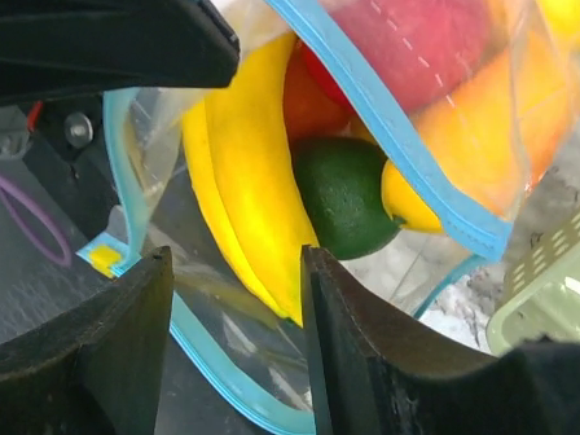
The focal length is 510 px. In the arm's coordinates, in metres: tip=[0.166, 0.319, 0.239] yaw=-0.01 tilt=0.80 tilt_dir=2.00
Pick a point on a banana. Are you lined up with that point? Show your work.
Banana: at (245, 146)
Spot straight below the gripper: (323, 205)
Error right in the picture ≈ -0.025 m
Error up in the picture ≈ 0.027 m
Picture right, in the arm's axes = (cos(yaw), sin(yaw)) = (cos(-0.01), sin(-0.01)) = (1.000, -0.010)
Picture up, in the arm's axes = (-sin(yaw), cos(yaw)) = (0.010, 1.000)
Move = error right · picture right + error up · picture up = -0.025 · (1.000, -0.010) + 0.027 · (0.010, 1.000) = (-0.025, 0.027) m
Target = tip + move = (0.166, 0.319) + (-0.025, 0.027) = (0.141, 0.346) m
Length of the move = √((-0.025)² + 0.027²) = 0.037 m
Lined up (within 0.02 m)? 0.037 ≥ 0.02, so no
